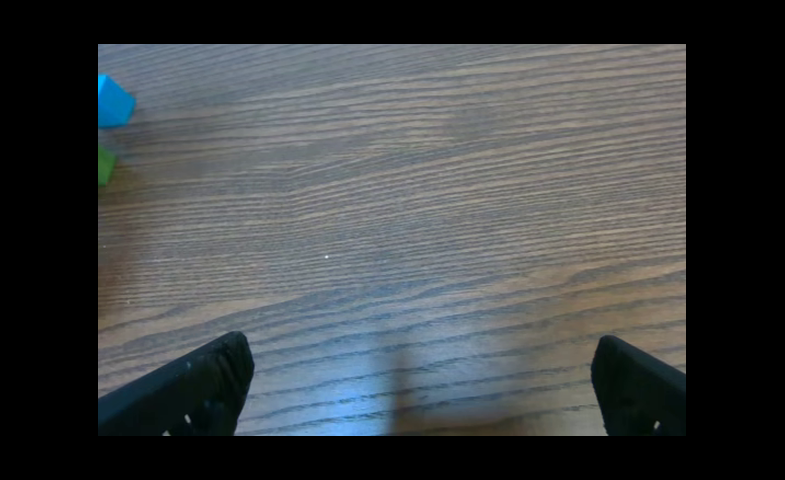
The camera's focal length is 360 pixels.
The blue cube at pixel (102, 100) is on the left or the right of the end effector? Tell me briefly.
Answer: I'd say left.
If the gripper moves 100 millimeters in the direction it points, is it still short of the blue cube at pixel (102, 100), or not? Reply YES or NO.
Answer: YES
